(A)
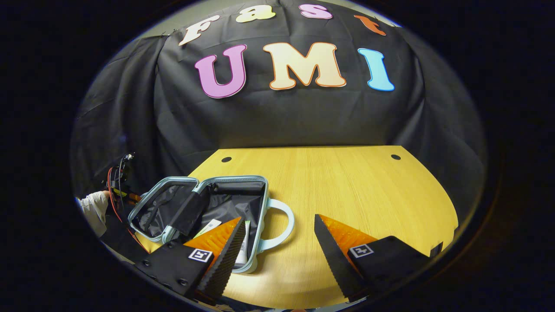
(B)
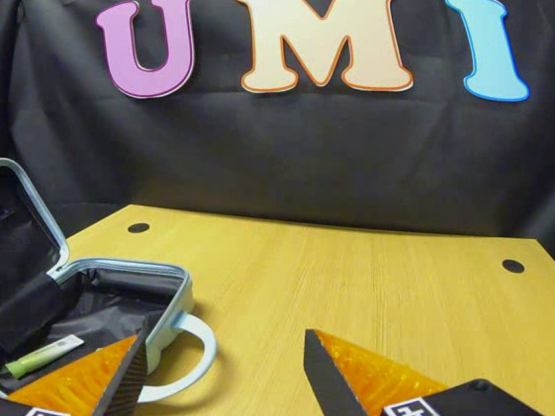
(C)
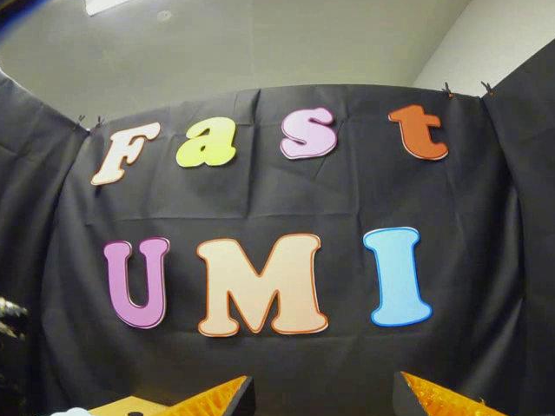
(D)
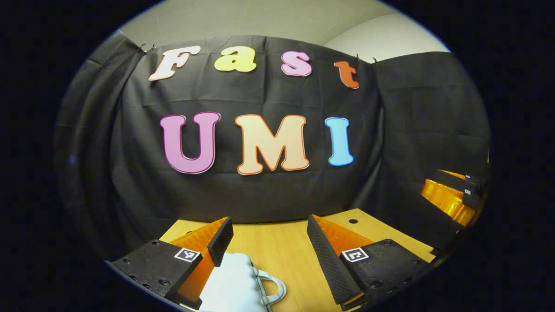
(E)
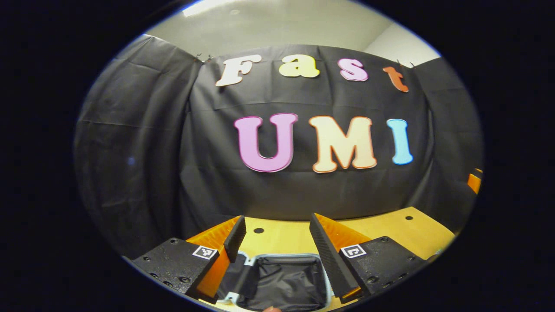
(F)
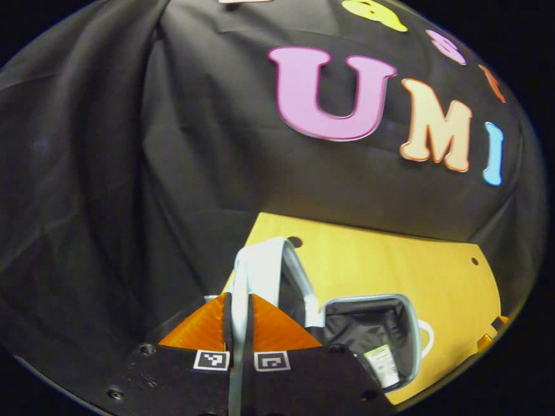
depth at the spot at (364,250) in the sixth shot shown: 64.9cm
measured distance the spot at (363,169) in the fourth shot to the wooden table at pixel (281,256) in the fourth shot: 74.1cm
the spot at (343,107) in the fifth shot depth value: 62.4cm
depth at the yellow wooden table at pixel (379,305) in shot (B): 46.1cm
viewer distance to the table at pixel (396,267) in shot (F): 58.0cm
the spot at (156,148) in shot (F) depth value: 57.1cm
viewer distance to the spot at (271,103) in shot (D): 68.1cm
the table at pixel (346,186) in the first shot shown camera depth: 42.0cm
